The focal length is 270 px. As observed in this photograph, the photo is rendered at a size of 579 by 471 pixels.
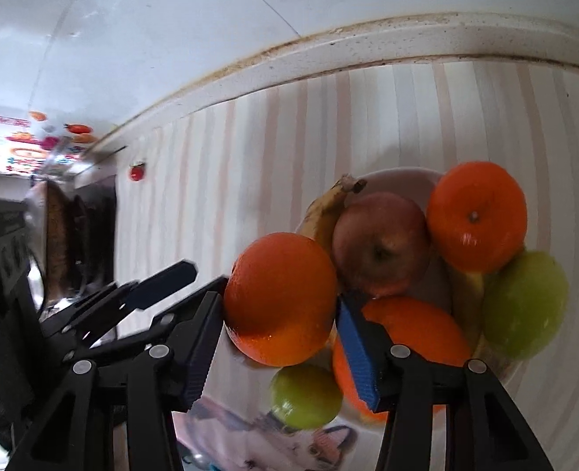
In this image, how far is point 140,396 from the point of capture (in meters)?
0.055

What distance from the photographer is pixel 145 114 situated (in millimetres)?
351

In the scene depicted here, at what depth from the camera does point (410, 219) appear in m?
0.140

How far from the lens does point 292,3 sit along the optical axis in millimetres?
158

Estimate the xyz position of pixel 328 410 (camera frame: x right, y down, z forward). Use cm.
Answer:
(2.9, 12.3, 16.2)

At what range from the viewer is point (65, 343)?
10.8cm

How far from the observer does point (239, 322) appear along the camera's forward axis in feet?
0.364

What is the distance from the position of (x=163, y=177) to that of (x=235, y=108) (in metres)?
0.162

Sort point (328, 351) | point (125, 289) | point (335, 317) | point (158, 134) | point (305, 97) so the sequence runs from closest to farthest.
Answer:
point (335, 317), point (125, 289), point (328, 351), point (305, 97), point (158, 134)

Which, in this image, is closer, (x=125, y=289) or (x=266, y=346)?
(x=266, y=346)

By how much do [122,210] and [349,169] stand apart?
43.4 cm

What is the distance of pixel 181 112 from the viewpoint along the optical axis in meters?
0.343

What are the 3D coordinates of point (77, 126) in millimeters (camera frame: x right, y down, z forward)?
(-394, -203, 365)

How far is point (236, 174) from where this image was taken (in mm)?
299

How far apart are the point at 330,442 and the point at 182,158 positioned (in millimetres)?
403

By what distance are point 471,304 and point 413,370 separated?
0.360ft

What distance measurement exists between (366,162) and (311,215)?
7.8 centimetres

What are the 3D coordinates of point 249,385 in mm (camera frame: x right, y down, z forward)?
(-45, 175, 282)

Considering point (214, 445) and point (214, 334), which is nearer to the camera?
point (214, 334)

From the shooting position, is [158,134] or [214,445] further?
[158,134]

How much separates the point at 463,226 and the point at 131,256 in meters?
0.483

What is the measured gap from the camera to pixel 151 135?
40.6 cm

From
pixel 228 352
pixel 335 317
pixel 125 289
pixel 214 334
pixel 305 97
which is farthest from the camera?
pixel 228 352
